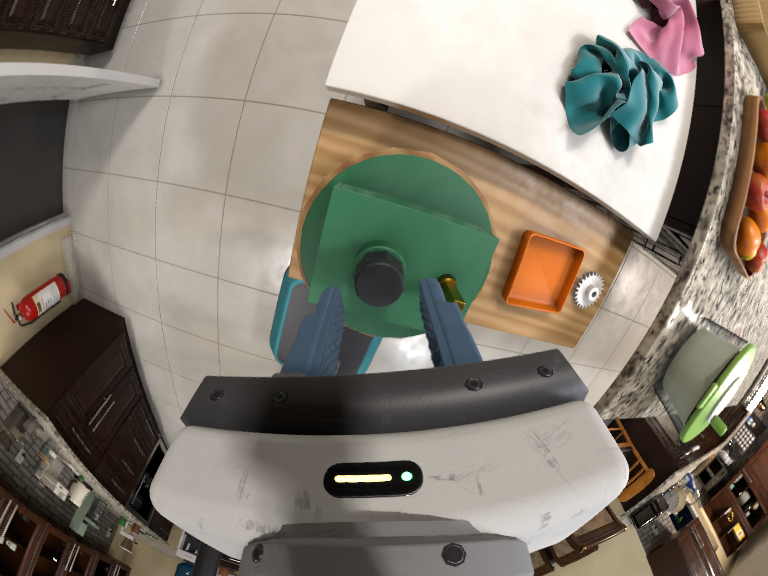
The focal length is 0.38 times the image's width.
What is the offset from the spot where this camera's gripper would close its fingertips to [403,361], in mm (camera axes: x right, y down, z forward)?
(104, 381, 1329)

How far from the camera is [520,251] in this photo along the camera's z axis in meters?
0.418

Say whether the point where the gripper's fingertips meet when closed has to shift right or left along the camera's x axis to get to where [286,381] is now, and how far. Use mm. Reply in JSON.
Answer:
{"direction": "left", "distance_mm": 26}

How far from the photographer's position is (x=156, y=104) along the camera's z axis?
861mm

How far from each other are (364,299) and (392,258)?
0.106 feet

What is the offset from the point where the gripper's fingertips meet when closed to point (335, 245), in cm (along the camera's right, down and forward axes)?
(-3.4, -3.7, 4.5)

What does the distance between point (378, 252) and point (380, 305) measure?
0.035 metres

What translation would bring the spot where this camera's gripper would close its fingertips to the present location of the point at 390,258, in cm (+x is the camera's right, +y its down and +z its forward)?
(0.6, -2.5, 2.2)

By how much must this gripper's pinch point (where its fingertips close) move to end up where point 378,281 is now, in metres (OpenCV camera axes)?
(-0.002, -0.010, 0.016)

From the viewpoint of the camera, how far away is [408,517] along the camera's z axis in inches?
1.54

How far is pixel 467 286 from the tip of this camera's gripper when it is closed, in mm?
93

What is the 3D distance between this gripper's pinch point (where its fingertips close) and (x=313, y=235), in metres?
0.106

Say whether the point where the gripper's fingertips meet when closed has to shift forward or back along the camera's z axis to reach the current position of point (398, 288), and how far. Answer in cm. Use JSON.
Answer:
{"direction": "forward", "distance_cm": 1.9}

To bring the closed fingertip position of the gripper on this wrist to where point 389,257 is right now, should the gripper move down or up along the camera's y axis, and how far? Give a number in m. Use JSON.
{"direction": "up", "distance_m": 0.025}

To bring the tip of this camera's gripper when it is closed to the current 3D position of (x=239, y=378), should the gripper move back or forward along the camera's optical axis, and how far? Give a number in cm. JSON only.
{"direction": "back", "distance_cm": 8.7}

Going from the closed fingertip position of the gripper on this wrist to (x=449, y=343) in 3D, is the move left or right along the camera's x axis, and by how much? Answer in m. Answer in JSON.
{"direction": "right", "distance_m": 0.026}

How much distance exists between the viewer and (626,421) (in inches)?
71.26

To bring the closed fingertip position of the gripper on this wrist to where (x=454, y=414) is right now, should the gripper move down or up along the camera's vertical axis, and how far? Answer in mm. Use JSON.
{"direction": "down", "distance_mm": 23}

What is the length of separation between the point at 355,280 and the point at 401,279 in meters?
0.029

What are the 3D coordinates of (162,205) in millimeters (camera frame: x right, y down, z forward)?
(-1075, -401, 1081)
